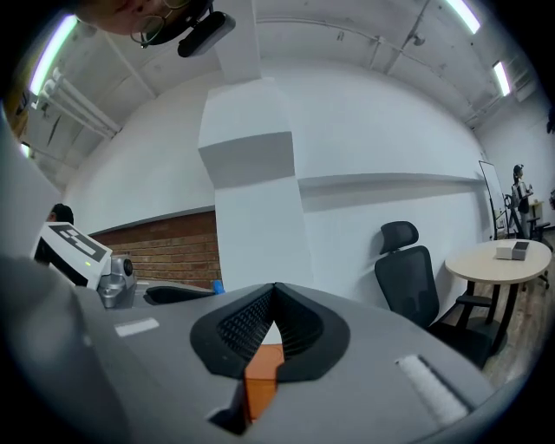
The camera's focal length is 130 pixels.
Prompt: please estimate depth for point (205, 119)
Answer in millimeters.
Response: I'd estimate 509 mm.

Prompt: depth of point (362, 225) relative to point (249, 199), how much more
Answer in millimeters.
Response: Looks like 140 mm.

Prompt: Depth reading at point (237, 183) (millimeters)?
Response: The depth is 608 mm.

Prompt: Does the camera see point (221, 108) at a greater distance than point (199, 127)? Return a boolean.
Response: False

